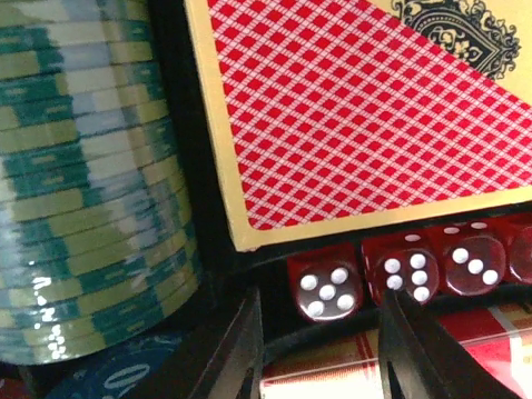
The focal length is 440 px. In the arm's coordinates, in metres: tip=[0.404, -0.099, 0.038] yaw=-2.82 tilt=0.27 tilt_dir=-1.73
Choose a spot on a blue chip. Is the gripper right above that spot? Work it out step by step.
Blue chip: pixel (90, 392)
Spot straight below the gripper: (320, 310)
Gap right in the image ≈ -0.049 m
Gap up in the image ≈ -0.014 m
Image right, in the arm's axes = (cos(yaw), sin(yaw)) = (cos(-2.82), sin(-2.82)) = (-0.949, -0.316)
Image up, in the arm's axes = (-sin(yaw), cos(yaw)) = (0.316, -0.949)
Move = gap right × image right + gap up × image up = -0.049 × (-0.949, -0.316) + (-0.014) × (0.316, -0.949) = (0.042, 0.029) m
Goal = tip + move = (0.404, -0.099) + (0.042, 0.029) = (0.446, -0.070) m
Distance to move = √(0.042² + 0.029²) = 0.051 m
Lined up (within 0.02 m)? 0.051 ≥ 0.02, so no
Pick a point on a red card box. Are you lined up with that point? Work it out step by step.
Red card box: pixel (412, 80)
Spot straight below the gripper: (320, 310)
Gap right in the image ≈ 0.017 m
Gap up in the image ≈ 0.050 m
Image right, in the arm's axes = (cos(yaw), sin(yaw)) = (cos(-2.82), sin(-2.82)) = (-0.949, -0.316)
Image up, in the arm's axes = (-sin(yaw), cos(yaw)) = (0.316, -0.949)
Move = gap right × image right + gap up × image up = 0.017 × (-0.949, -0.316) + 0.050 × (0.316, -0.949) = (0.000, -0.053) m
Goal = tip + move = (0.404, -0.099) + (0.000, -0.053) = (0.404, -0.152) m
Distance to move = √(0.000² + (-0.053)²) = 0.053 m
Lined up (within 0.02 m)? 0.053 ≥ 0.02, so no
